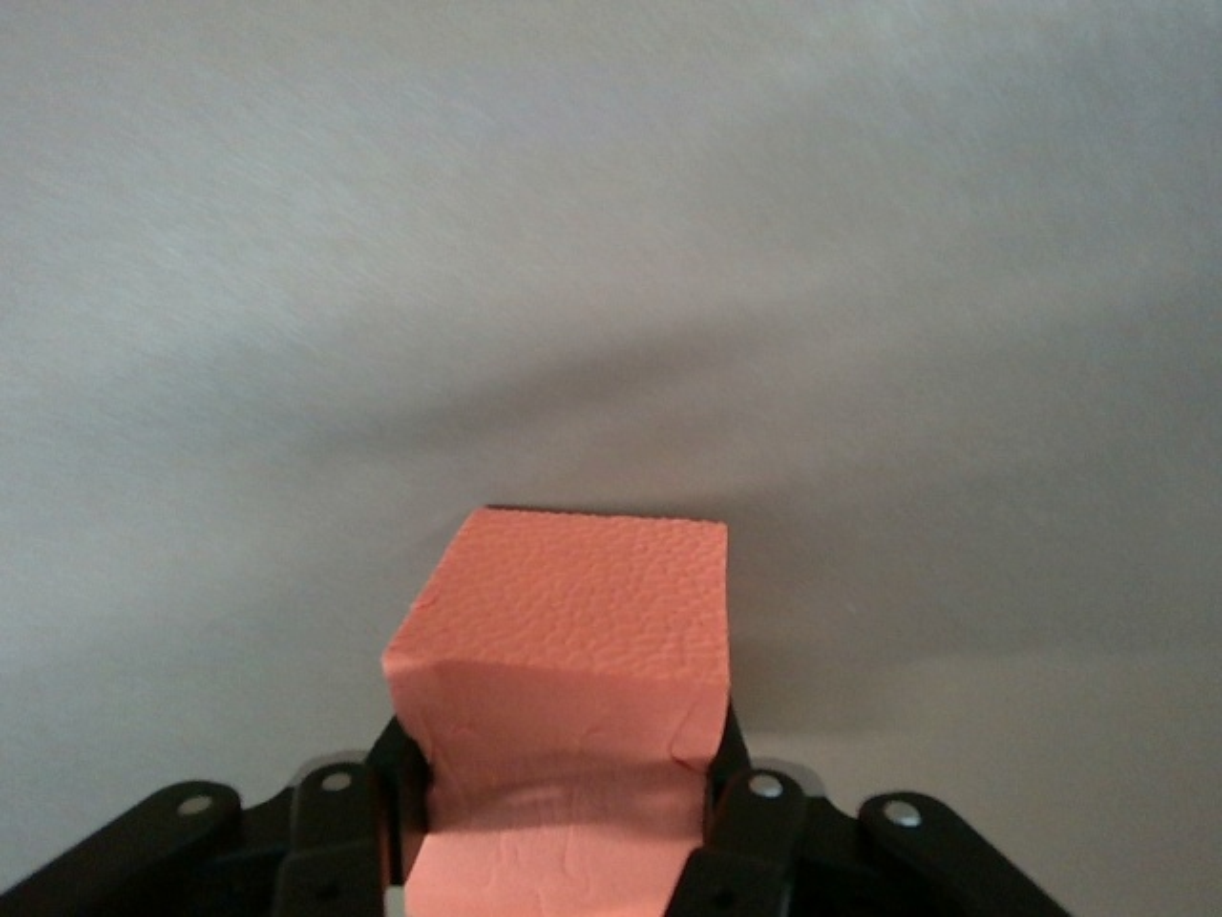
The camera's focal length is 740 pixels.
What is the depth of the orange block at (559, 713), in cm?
12.6
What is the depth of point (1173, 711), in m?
0.17
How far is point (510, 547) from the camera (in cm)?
15.4
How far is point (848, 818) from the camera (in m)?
0.12
